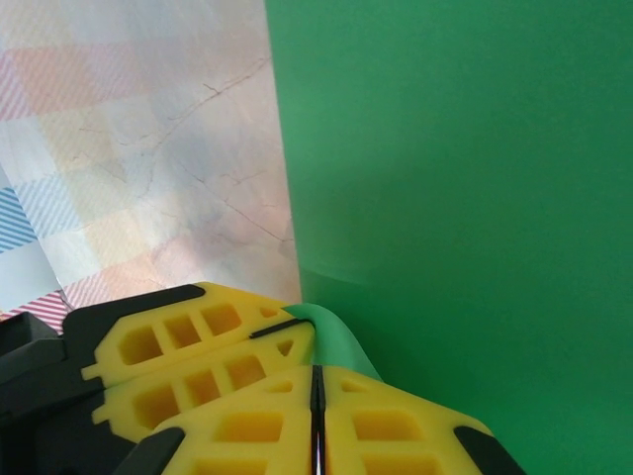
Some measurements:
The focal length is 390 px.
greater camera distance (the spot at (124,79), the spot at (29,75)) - the spot at (29,75)
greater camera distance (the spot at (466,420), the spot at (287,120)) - the spot at (287,120)
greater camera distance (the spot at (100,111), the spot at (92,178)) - the spot at (92,178)
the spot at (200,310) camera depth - 0.12 meters
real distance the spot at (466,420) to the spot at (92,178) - 0.26 meters
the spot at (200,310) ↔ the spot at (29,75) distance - 0.25 meters
